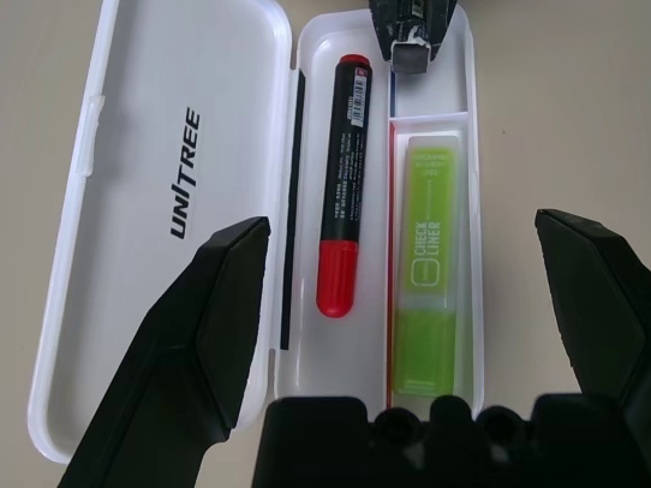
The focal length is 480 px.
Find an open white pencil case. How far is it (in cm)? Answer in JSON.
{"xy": [165, 66], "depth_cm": 18.6}
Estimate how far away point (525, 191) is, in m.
0.212
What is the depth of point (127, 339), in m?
0.163
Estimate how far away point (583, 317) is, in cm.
9.6
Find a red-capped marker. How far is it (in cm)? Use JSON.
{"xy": [344, 182], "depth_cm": 21.5}
